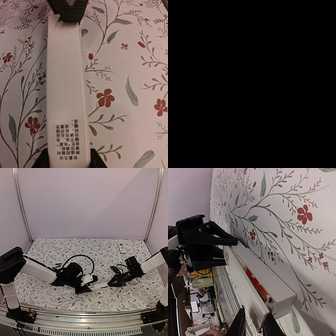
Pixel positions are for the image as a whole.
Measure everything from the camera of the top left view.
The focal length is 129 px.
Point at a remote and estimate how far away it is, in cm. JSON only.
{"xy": [64, 83], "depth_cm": 9.4}
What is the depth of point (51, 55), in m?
0.102
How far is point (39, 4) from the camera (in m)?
0.178
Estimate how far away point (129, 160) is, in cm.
9.7
